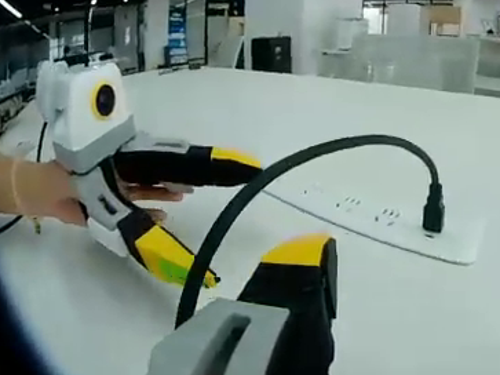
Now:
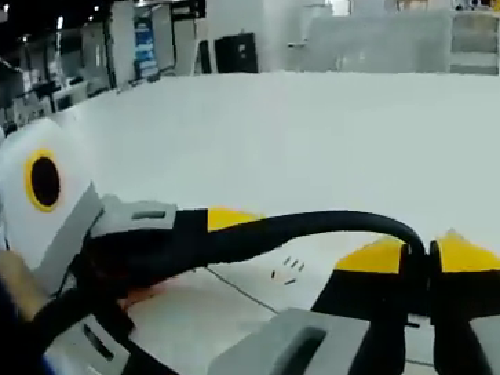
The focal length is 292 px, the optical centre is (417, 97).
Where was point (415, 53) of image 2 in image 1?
[443, 72]
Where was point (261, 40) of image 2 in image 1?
[296, 45]
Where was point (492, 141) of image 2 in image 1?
[495, 144]
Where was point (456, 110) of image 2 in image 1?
[471, 121]
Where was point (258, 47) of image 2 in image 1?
[293, 51]
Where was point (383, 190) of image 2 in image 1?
[411, 166]
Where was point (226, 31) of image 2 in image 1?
[263, 31]
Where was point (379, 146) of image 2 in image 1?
[409, 139]
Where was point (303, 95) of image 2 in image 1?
[345, 98]
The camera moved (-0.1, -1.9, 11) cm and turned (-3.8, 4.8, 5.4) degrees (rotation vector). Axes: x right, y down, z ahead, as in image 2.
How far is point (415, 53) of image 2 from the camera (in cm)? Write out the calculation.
In image 1: (443, 72)
Lens distortion: small
Without the rotation = (443, 72) rotated by (3.8, -4.8, -5.4) degrees = (415, 51)
Parallax in y = 51 - 53 = -2 px, too small to triangulate
Depth by eye ~ 77.2 cm
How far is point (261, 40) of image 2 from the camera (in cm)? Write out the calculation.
In image 1: (296, 45)
Lens distortion: too large to triangulate
Depth by eye ~ 242.4 cm
